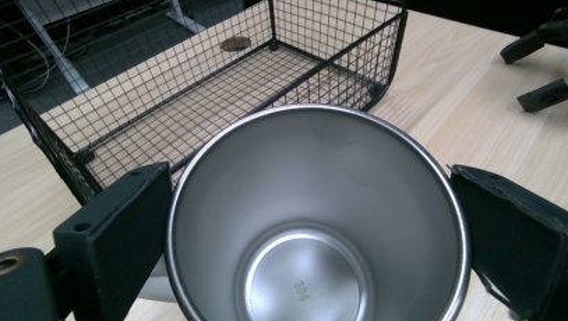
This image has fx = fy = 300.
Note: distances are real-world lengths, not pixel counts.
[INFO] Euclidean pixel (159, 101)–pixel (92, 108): 92 millimetres
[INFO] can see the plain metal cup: Y
